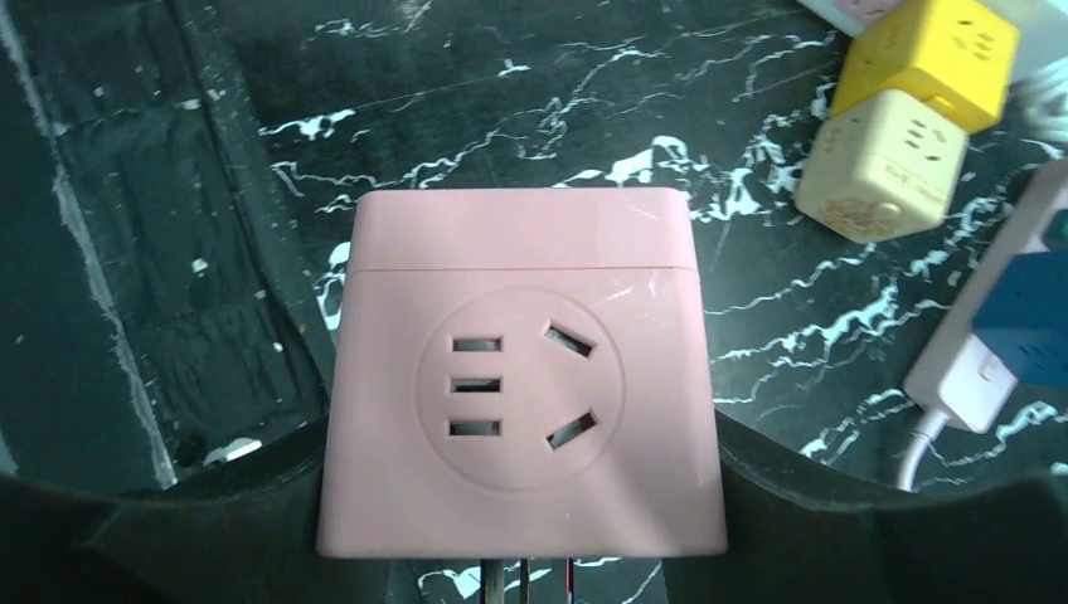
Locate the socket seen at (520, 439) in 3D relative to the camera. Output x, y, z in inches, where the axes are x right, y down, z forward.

(-0.1, 0.8, 3.1)

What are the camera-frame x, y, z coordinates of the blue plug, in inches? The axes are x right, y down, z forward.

(10.6, 0.2, 11.7)

